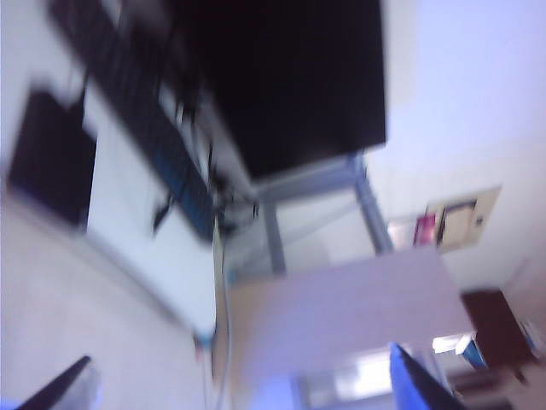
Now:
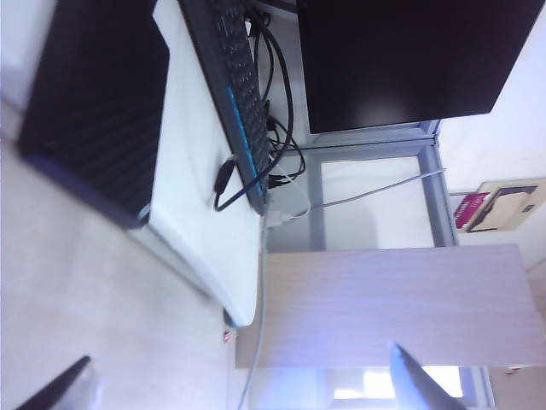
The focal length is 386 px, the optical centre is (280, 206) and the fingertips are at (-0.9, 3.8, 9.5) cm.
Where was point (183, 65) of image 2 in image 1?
[115, 142]
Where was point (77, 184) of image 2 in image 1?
[36, 201]
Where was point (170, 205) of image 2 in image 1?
[108, 226]
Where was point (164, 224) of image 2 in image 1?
[102, 238]
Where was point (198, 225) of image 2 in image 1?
[138, 243]
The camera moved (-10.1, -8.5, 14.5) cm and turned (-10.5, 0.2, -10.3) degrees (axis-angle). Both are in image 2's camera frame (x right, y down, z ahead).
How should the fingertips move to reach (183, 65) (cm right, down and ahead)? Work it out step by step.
In image 1: (115, 142)
Lens distortion: small
Corrected for the turn = (115, 142) rotated by (10.5, -0.2, 10.3) degrees = (126, 35)
Disparity in x = 126 - 183 = -57 px
Pixels from centre = 126 - 280 = -154 px
Depth = (focal length * move right - pixels from centre * move ahead) / disparity = (386 * (-10.1) - (-154) * 14.5) / (-57) = (-3898.6 - (-2233)) / (-57) = -1665.6 / (-57) = 29.2 cm
Right of the camera = (x - centre x) * depth / focal length = (183 - 280) * 29.2 / 386 = -7.3 cm
Down from the camera = (y - centre y) * depth / focal length = (65 - 206) * 29.2 / 386 = -10.7 cm
Offset = (right, down, depth) - fingertips = (-7.3, -10.7, 29.2) - (-0.9, 3.8, 9.5) = (-6.4, -14.5, 19.7) cm
Would closing now pinch that exact spot? no
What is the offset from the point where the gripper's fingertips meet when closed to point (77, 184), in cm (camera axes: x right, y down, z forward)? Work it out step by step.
In image 1: (36, 201)
Lens distortion: small
Corrected for the turn = (36, 201) rotated by (10.5, -0.2, 10.3) degrees = (38, 84)
Disparity in y = 84 - 184 = -100 px
Pixels from centre = 84 - 206 = -122 px
Depth = (focal length * move down - pixels from centre * move ahead) / disparity = (386 * (-8.5) - (-122) * 14.5) / (-100) = (-3281 - (-1769)) / (-100) = -1512 / (-100) = 15.1 cm
Right of the camera = (x - centre x) * depth / focal length = (77 - 280) * 15.1 / 386 = -7.9 cm
Down from the camera = (y - centre y) * depth / focal length = (184 - 206) * 15.1 / 386 = -0.9 cm
Offset = (right, down, depth) - fingertips = (-7.9, -0.9, 15.1) - (-0.9, 3.8, 9.5) = (-7.0, -4.7, 5.6) cm
Would closing now pinch that exact spot? no
